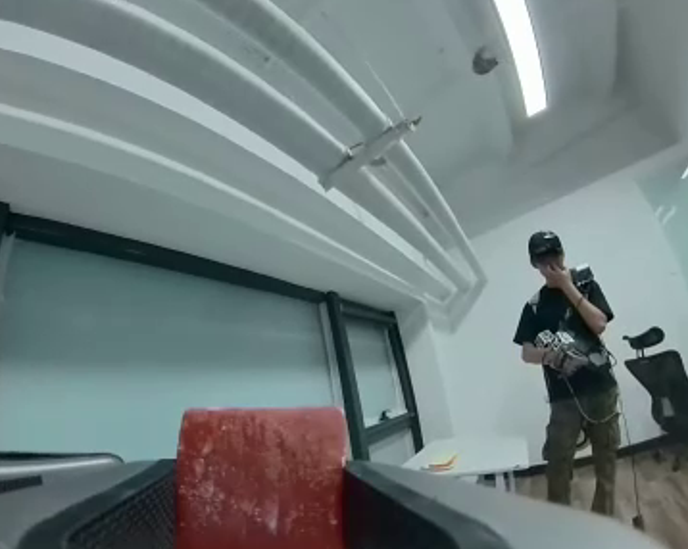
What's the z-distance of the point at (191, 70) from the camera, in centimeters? 65.7 cm, roughly.
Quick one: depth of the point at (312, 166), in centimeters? The camera is 113.7 cm from the point at (312, 166).
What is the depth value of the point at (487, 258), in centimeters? About 326.8 cm from the camera.
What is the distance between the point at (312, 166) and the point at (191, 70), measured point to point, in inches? Best guess: 22.3 in.
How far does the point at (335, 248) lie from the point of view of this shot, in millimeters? Maybe 1501 mm.
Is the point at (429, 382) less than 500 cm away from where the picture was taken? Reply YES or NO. YES
